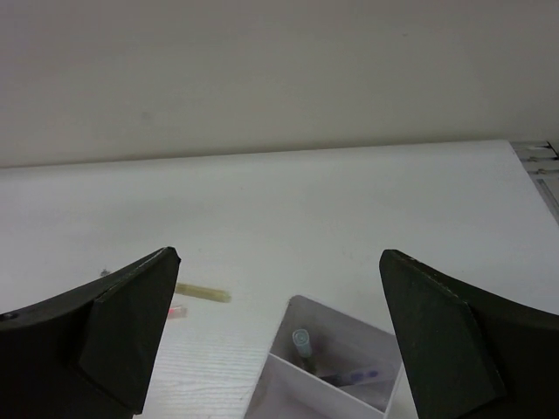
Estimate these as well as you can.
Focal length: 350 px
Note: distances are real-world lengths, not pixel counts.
The spot at pixel column 483, row 385 and the spot at pixel column 375, row 75 are 19.7 in apart.
The spot at pixel column 483, row 385 lies at roughly 2.9 in from the camera.
The camera's distance to the spot at pixel column 258, row 391 comes out to 10.6 in.
